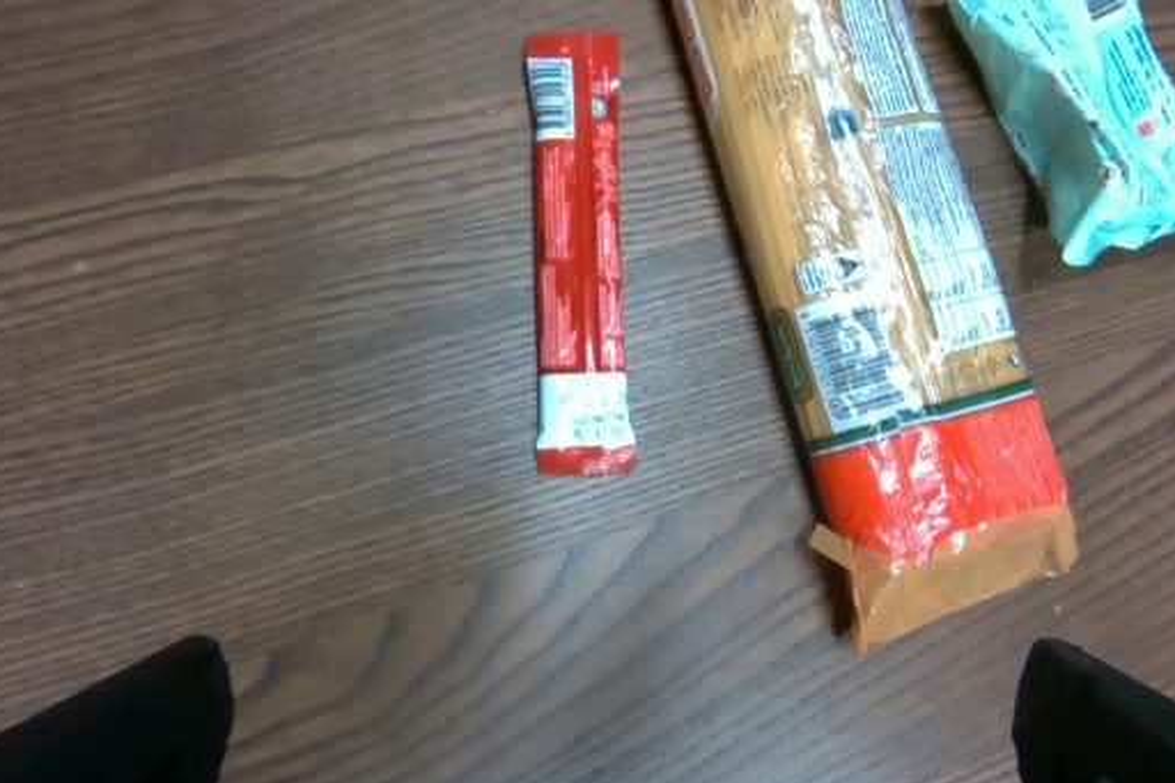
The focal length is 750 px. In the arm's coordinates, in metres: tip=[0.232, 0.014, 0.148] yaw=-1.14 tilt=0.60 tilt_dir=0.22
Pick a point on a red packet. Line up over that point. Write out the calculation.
Red packet: pixel (588, 439)
Spot straight below the gripper: (540, 574)
Offset right in the picture ≈ 0.014 m
Offset up in the picture ≈ 0.044 m
Picture right, in the arm's axes = (cos(yaw), sin(yaw)) = (cos(-1.14), sin(-1.14)) = (0.418, -0.909)
Picture up, in the arm's axes = (-sin(yaw), cos(yaw)) = (0.909, 0.418)
Move = offset right * picture right + offset up * picture up = 0.014 * (0.418, -0.909) + 0.044 * (0.909, 0.418) = (0.046, 0.006) m
Target = tip + move = (0.232, 0.014) + (0.046, 0.006) = (0.278, 0.020) m
Distance to move = sqrt(0.046^2 + 0.006^2) = 0.046 m
Already lined up (within 0.02 m)? 0.046 >= 0.02, so no
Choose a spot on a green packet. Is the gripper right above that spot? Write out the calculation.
Green packet: pixel (1098, 122)
Spot straight below the gripper: (540, 574)
Offset right in the picture ≈ 0.193 m
Offset up in the picture ≈ 0.160 m
Picture right, in the arm's axes = (cos(yaw), sin(yaw)) = (cos(-1.14), sin(-1.14)) = (0.418, -0.909)
Picture up, in the arm's axes = (-sin(yaw), cos(yaw)) = (0.909, 0.418)
Move = offset right * picture right + offset up * picture up = 0.193 * (0.418, -0.909) + 0.160 * (0.909, 0.418) = (0.226, -0.109) m
Target = tip + move = (0.232, 0.014) + (0.226, -0.109) = (0.458, -0.095) m
Distance to move = sqrt(0.226^2 + (-0.109)^2) = 0.251 m
Lined up (within 0.02 m)? 0.251 >= 0.02, so no
